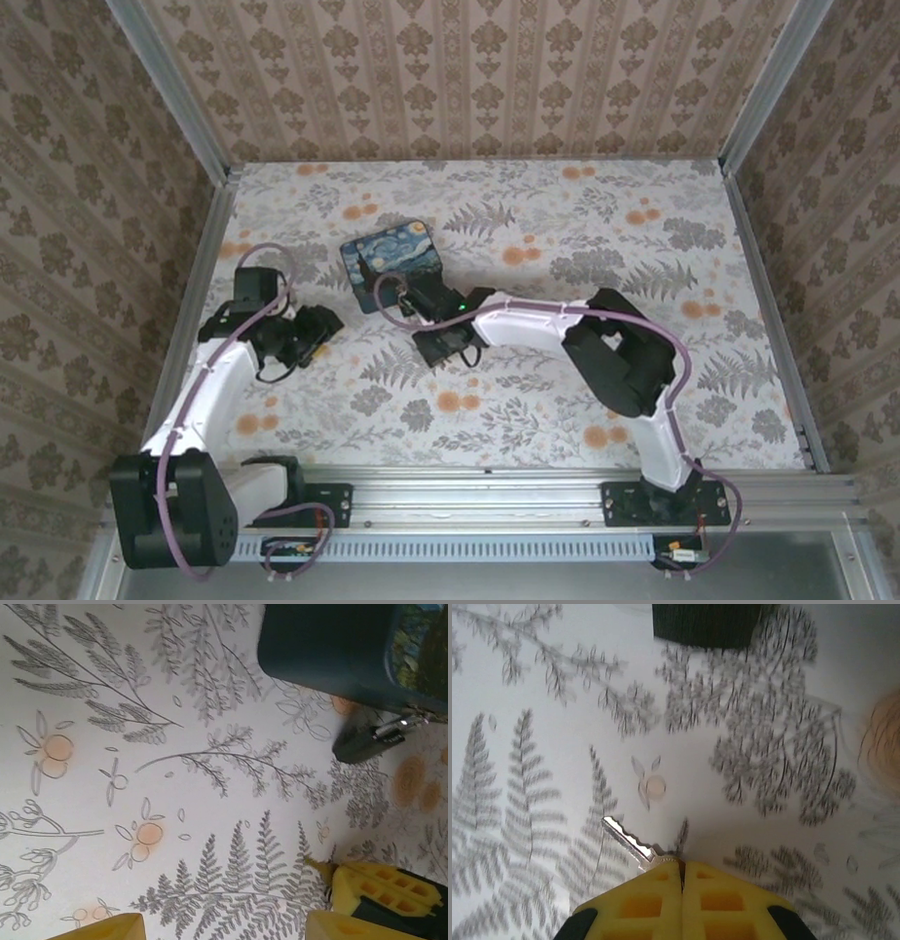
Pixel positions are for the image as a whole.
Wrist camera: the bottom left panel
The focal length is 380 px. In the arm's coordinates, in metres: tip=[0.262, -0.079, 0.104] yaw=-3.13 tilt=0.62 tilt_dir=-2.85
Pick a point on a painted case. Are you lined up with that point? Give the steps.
Painted case: at (342, 623)
Where the gripper would land if it went straight down: (106, 820)
Offset right in the image ≈ 0.081 m
Offset up in the image ≈ 0.078 m
Image right, in the arm's axes = (cos(yaw), sin(yaw)) = (cos(-3.13), sin(-3.13)) = (-1.000, -0.012)
Image up, in the arm's axes = (-sin(yaw), cos(yaw)) = (0.012, -1.000)
Move = offset right × image right + offset up × image up = 0.081 × (-1.000, -0.012) + 0.078 × (0.012, -1.000) = (-0.080, -0.079) m
Target = tip + move = (0.262, -0.079) + (-0.080, -0.079) = (0.182, -0.158) m
Distance to move = √((-0.080)² + (-0.079)²) = 0.112 m
Lined up (within 0.02 m)? 0.112 ≥ 0.02, so no
